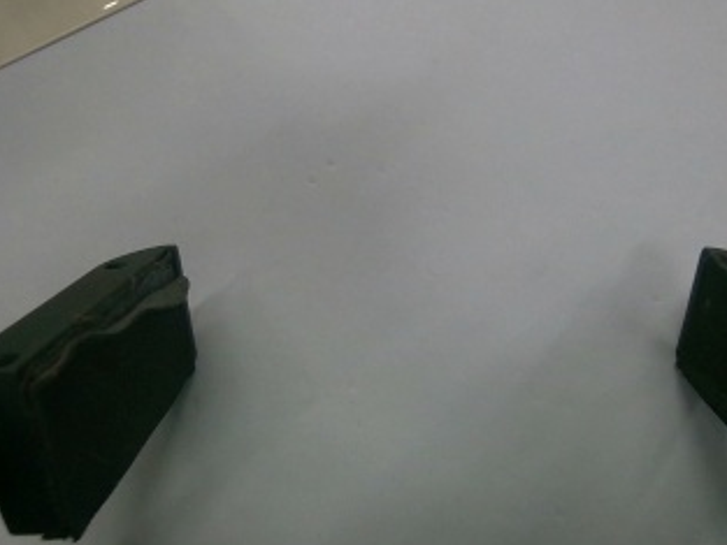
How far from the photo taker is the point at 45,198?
4.56 inches

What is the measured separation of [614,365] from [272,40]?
0.112 m

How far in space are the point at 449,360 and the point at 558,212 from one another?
0.041 m

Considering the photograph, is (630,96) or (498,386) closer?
(498,386)

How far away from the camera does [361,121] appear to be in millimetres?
119

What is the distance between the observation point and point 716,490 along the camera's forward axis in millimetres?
84

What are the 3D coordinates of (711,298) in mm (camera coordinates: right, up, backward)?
(55, -4, -75)

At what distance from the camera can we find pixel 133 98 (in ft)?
0.412

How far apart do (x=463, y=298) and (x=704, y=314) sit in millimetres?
42

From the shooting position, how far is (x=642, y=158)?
111 millimetres

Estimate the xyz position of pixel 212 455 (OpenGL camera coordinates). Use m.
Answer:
(-0.027, -0.033, -0.092)

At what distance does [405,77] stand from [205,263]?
6.5 cm

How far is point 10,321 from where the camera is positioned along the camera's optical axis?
0.105 metres

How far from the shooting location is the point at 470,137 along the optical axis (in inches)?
4.55

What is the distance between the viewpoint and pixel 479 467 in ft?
0.290

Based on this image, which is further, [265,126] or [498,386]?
[265,126]

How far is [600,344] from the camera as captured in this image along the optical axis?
0.313 feet

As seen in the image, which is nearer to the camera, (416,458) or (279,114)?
(416,458)

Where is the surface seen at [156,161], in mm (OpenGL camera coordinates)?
(-47, 25, -118)

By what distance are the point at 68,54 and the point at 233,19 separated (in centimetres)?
4.2

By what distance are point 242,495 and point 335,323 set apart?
35mm
